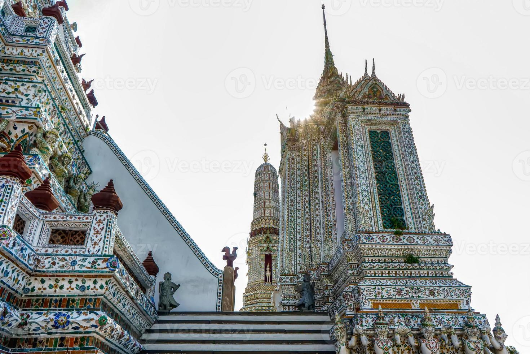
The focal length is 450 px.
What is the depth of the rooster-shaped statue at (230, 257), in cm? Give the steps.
Edges: (228, 246), (228, 266)
True size ≈ 31.6 cm
Size in pixels = 266 − 246 = 20 px
Distance = focal length × true size ÷ size in pixels = 450 × 31.6 ÷ 20 = 711.0 cm
